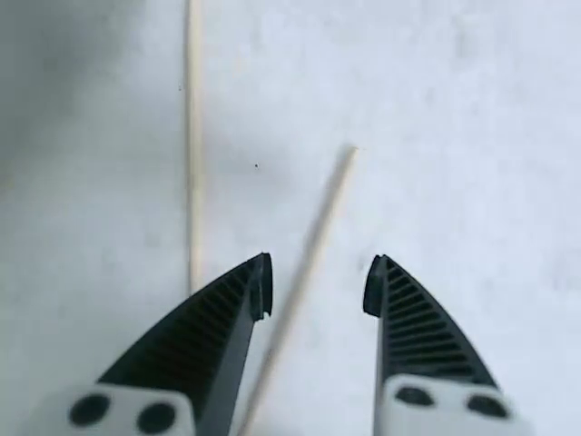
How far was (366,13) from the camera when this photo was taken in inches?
6.06

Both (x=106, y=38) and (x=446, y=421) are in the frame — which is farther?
(x=106, y=38)

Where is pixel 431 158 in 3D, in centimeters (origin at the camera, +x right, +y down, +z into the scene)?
(5.4, -2.4, 16.8)

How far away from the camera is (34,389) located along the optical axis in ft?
0.66

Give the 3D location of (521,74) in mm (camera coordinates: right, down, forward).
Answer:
(86, -55, 159)

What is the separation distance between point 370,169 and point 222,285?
0.275 ft

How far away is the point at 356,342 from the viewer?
0.19m

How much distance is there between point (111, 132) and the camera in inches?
6.62

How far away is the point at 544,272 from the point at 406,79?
0.10 metres

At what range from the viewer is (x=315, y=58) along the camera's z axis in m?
0.16

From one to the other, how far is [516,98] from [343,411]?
16.1 centimetres

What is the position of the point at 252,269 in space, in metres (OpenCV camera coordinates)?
(-0.014, 0.016, 0.127)

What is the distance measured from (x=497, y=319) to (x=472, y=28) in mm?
124

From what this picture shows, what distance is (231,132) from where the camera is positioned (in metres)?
0.17

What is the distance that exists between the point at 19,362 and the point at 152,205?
10.7 cm

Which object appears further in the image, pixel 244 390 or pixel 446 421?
pixel 244 390

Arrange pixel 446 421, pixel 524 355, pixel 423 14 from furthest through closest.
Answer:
pixel 524 355, pixel 423 14, pixel 446 421

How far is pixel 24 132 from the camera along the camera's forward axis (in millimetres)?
169

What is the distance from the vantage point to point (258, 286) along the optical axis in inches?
4.93

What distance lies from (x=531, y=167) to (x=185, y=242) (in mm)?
149

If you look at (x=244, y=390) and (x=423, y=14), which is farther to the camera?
(x=244, y=390)

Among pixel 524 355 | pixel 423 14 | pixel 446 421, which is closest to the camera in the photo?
pixel 446 421

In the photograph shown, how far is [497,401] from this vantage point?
76 mm
